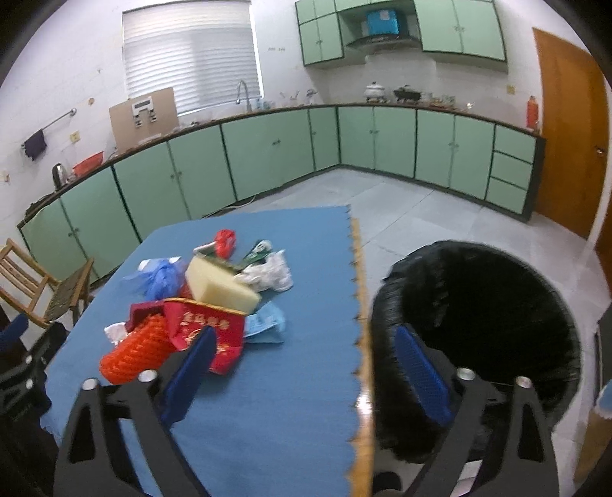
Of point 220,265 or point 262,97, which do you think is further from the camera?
point 262,97

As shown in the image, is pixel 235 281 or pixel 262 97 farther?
pixel 262 97

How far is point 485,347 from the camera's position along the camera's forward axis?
0.348 meters

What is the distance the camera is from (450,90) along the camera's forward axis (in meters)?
1.600

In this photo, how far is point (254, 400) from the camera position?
21.2cm

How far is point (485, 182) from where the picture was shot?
1.490 m

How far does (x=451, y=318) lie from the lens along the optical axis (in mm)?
383

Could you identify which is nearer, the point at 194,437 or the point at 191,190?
the point at 194,437

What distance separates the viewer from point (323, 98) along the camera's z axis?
264.6 cm

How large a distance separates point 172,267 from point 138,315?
9.8 cm

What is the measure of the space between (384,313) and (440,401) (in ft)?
0.690

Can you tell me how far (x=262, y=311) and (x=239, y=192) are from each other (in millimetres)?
1820

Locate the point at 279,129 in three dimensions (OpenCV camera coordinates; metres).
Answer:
(-0.245, -1.190, 1.890)

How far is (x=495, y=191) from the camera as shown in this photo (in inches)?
57.28

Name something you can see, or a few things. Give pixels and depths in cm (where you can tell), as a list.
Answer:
- black-lined bin [478,325]: 36.0 cm
- red wrapper [225,324]: 24.4 cm
- sponge [218,283]: 26.6 cm
- foam net [134,352]

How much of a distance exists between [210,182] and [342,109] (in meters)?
1.641

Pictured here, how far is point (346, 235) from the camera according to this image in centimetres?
43.3

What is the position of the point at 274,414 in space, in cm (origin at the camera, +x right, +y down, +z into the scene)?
(-3.2, 15.5, 19.7)
